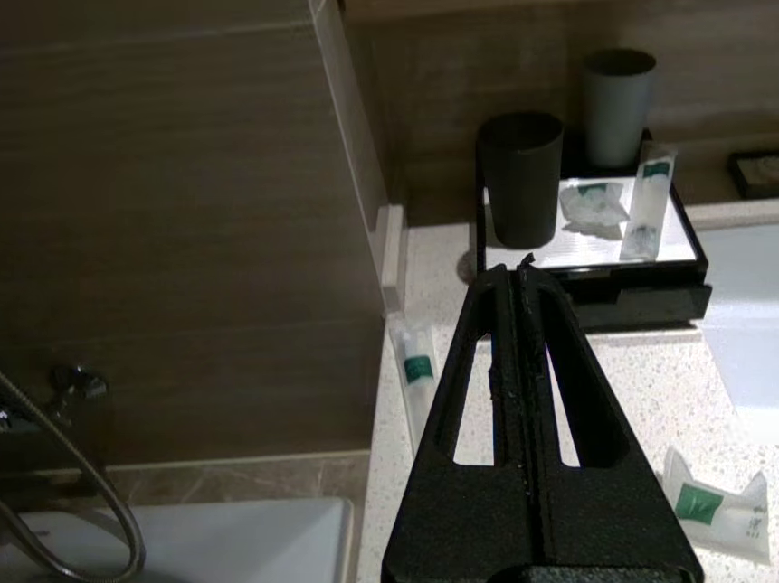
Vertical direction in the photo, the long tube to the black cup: up.
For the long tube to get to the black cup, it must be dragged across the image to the right.
